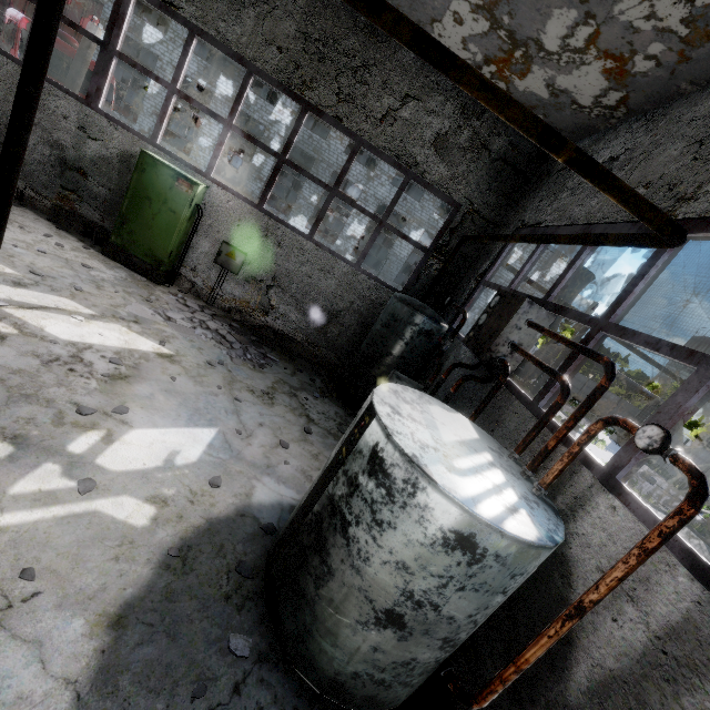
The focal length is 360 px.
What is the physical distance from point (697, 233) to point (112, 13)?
10.6 m

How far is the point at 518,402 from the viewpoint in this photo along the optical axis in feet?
14.7

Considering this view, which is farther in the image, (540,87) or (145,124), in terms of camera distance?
(145,124)

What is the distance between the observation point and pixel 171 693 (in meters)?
2.47

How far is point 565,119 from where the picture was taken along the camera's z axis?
6.41 metres

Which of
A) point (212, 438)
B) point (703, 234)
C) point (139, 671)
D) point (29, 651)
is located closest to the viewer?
point (29, 651)

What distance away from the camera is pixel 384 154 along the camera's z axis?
25.9 ft

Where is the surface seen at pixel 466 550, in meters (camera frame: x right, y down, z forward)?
(0.76, 1.34, 2.44)

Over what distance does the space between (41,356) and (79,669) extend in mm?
3658

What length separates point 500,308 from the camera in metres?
5.24

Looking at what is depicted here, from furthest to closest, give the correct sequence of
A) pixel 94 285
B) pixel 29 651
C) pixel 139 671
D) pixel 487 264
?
pixel 487 264 → pixel 94 285 → pixel 139 671 → pixel 29 651

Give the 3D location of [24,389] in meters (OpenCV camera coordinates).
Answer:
(-3.66, 0.39, 3.94)

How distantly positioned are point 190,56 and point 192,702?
33.5 feet

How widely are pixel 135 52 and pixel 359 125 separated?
51.3m

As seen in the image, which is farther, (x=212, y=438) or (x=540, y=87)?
(x=540, y=87)

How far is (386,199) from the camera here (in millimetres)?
29844

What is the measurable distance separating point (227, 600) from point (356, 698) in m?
1.33

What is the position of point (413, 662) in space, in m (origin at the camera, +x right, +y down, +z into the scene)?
(0.46, 2.43, 2.81)

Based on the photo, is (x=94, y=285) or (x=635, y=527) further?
(x=94, y=285)

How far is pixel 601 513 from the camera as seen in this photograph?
2.87 meters

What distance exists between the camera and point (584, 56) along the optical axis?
16.1 feet

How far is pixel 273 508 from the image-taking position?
14.4 feet

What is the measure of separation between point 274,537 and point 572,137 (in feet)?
27.8
